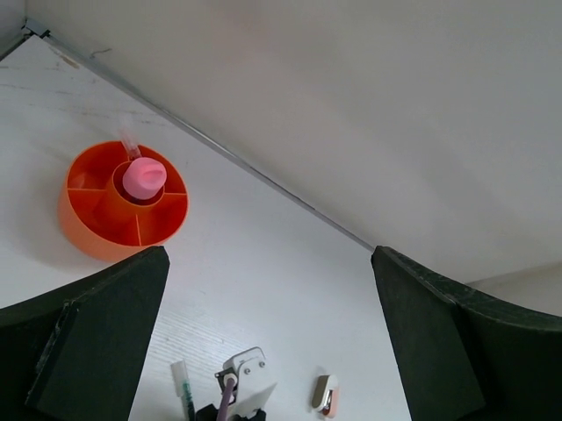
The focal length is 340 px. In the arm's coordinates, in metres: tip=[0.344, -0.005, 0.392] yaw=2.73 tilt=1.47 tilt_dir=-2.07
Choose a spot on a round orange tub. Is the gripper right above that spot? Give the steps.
Round orange tub: pixel (108, 225)
Where the gripper would land: (81, 361)
Error right in the image ≈ -0.020 m, after correcting for the viewing angle (in raw pixels, the point is right of the landing spot)
Error up in the image ≈ 0.156 m
Image right, in the arm's axes = (cos(yaw), sin(yaw)) = (cos(2.73), sin(2.73)) = (-0.916, 0.400)
Image up, in the arm's axes = (-sin(yaw), cos(yaw)) = (-0.400, -0.916)
Move = error right × image right + error up × image up = -0.020 × (-0.916, 0.400) + 0.156 × (-0.400, -0.916) = (-0.044, -0.151) m
Goal = tip + move = (0.344, -0.005) + (-0.044, -0.151) = (0.300, -0.156) m
Length of the move = √((-0.044)² + (-0.151)²) = 0.157 m
Lined up (within 0.02 m)? 0.157 ≥ 0.02, so no
